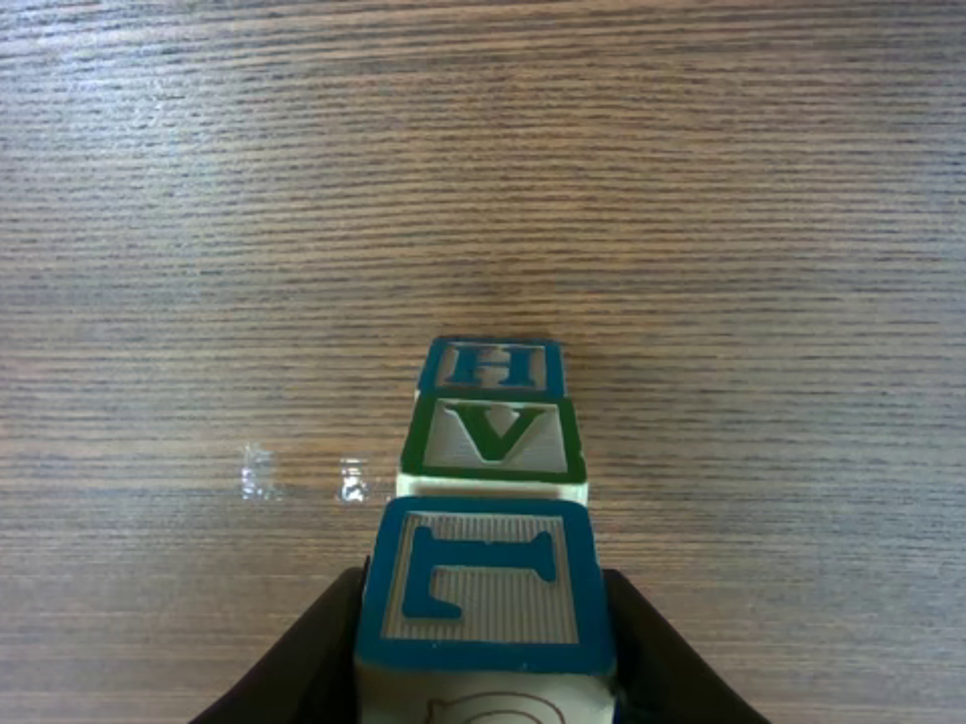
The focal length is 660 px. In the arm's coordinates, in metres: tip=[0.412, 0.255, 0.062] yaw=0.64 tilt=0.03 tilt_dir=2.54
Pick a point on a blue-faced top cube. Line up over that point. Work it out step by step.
Blue-faced top cube: at (479, 574)
Where the gripper would land: (489, 389)
Gap right in the picture ~ 0.000 m
Gap up in the picture ~ 0.012 m, after correcting for the viewing angle (in raw pixels, the point is below the landing spot)
Picture right, in the arm's axes = (cos(yaw), sin(yaw)) = (cos(0.64), sin(0.64)) = (0.802, 0.597)
Picture up, in the arm's axes = (-sin(yaw), cos(yaw)) = (-0.597, 0.802)
Move = gap right * picture right + gap up * picture up = 0.000 * (0.802, 0.597) + 0.012 * (-0.597, 0.802) = (-0.007, 0.010) m
New position = tip + move = (0.412, 0.255) + (-0.007, 0.010) = (0.405, 0.265) m
Length of the move = sqrt((-0.007)**2 + 0.010**2) = 0.012 m
Lined up before moving (within 0.02 m)? 0.012 < 0.02, so yes
